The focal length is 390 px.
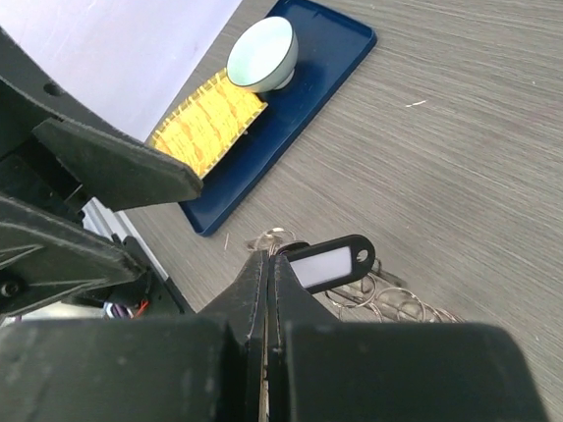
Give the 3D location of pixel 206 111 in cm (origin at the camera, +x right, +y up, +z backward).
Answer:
(-11.8, 15.8, -60.9)

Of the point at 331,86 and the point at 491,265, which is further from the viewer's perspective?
the point at 331,86

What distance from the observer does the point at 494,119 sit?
381mm

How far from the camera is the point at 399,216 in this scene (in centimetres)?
40.1

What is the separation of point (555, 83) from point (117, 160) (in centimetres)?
39.4

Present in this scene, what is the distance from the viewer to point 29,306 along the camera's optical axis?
0.160 metres

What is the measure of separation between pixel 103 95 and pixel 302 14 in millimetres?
374

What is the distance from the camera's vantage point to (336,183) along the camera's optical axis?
0.457 meters

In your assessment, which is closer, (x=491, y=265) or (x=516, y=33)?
(x=491, y=265)

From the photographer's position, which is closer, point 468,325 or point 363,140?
point 468,325

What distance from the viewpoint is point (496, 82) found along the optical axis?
39.2cm

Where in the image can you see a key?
[330, 261]

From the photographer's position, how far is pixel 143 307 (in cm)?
54.8

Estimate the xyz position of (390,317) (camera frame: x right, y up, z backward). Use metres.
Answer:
(0.105, -0.103, -0.370)

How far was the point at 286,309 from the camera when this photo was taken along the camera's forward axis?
0.292 ft

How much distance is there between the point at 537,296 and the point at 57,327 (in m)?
0.368

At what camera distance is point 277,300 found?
3.72 inches

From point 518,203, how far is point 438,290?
0.106 meters
